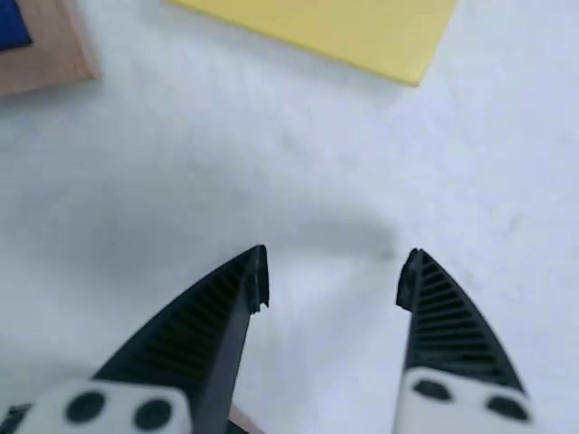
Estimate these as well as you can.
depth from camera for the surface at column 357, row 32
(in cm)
Roughly 11 cm.
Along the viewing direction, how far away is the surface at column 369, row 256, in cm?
Looks like 14 cm.
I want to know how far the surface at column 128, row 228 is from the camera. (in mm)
Around 134 mm.
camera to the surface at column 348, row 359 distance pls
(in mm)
154 mm.
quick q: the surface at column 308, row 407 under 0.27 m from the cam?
Yes
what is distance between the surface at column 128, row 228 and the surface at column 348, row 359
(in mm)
About 92 mm.
